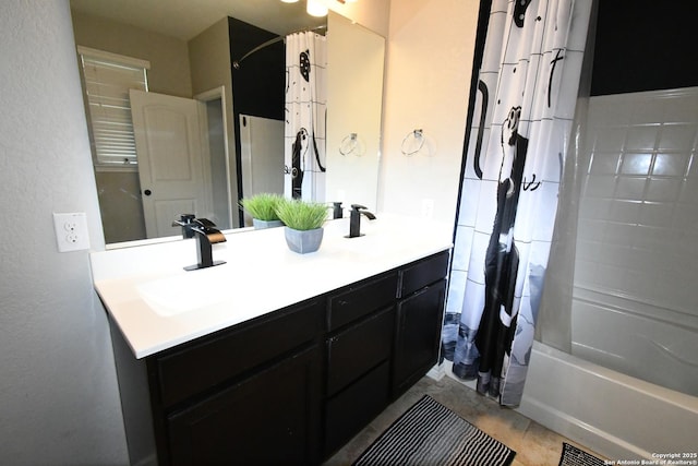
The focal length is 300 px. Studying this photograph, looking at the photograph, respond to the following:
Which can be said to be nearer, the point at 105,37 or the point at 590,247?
the point at 105,37

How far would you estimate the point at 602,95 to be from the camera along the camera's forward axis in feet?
6.07

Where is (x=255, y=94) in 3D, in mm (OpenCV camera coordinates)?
(-439, -652, 1391)

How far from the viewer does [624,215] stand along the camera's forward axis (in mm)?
1895

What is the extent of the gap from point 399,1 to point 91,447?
8.61 ft

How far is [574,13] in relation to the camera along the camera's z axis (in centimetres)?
123

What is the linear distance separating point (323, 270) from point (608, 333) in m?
2.02

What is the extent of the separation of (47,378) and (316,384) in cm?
87

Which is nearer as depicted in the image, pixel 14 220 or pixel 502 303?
pixel 14 220

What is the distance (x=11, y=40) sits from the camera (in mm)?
784

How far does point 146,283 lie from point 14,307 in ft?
1.08

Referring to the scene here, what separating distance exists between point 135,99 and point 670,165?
271cm

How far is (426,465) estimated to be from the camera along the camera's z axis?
138 centimetres

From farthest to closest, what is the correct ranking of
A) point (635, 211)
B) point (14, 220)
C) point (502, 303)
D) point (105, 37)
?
point (635, 211) → point (502, 303) → point (105, 37) → point (14, 220)

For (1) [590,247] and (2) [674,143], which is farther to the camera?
(1) [590,247]

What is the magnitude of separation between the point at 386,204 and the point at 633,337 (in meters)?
1.77

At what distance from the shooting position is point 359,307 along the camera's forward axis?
1197 mm

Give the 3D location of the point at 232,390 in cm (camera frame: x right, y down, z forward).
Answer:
(-33, 44, 84)

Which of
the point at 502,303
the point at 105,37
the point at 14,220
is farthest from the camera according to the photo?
the point at 502,303

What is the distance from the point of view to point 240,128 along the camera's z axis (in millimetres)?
1352

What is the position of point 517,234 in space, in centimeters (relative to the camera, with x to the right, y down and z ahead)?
(81, 1, 142)

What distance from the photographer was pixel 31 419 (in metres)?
0.94

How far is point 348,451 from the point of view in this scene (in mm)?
1441
